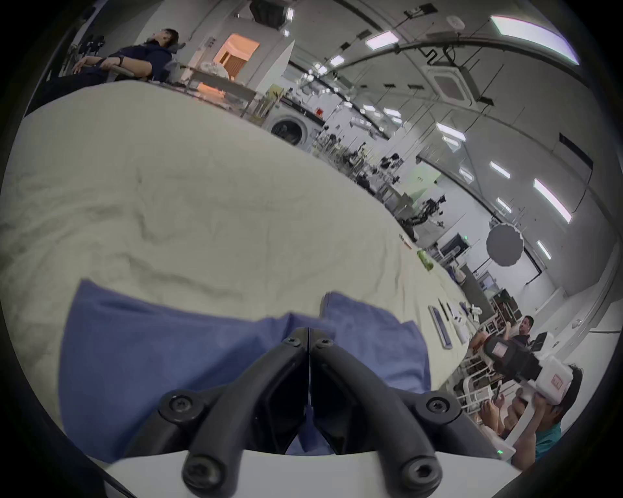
Could you estimate how far the surface at (210, 145) is from the camera? A rough figure will do. Tell me briefly. The depth of the surface at (210, 145) is 0.35 meters.
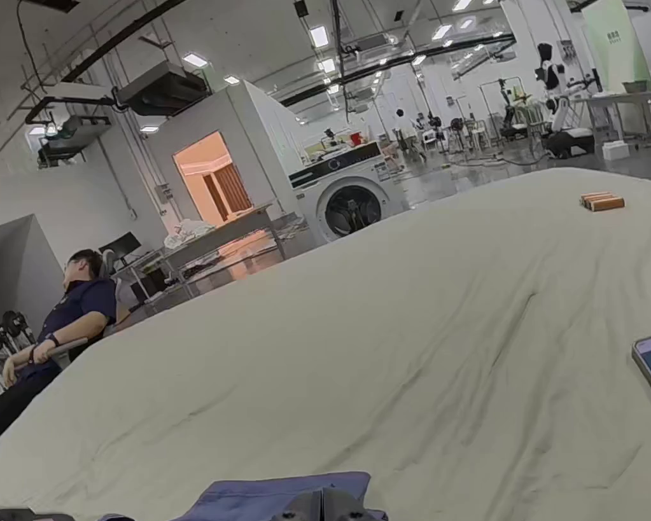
Could you estimate how far the surface at (56, 200) is from the camera? A rough figure will do. Tell me briefly. The depth of the surface at (56, 200) is 5.16 meters.
